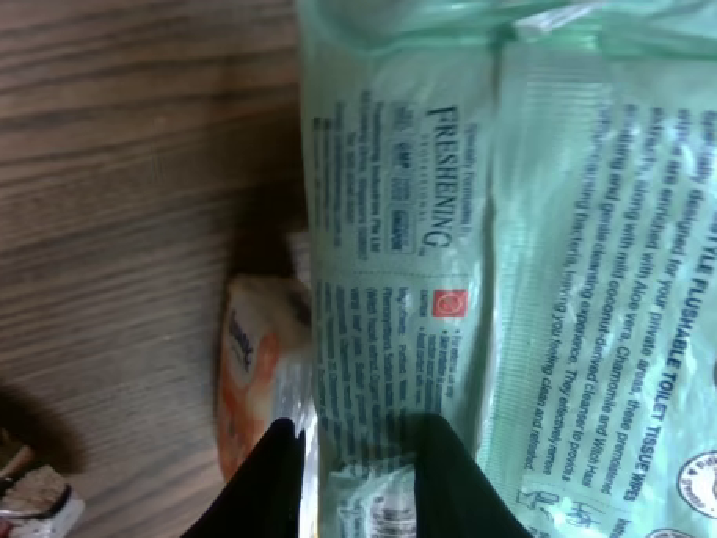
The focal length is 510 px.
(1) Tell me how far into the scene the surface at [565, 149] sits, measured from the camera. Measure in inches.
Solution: About 3.7 inches.
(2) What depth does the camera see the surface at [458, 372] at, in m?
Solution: Looks like 0.095 meters.
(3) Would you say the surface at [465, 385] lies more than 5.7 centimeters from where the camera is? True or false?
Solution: True
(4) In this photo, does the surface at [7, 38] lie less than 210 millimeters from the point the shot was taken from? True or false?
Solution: True
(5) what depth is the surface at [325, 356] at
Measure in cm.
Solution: I'd estimate 9.5 centimeters.
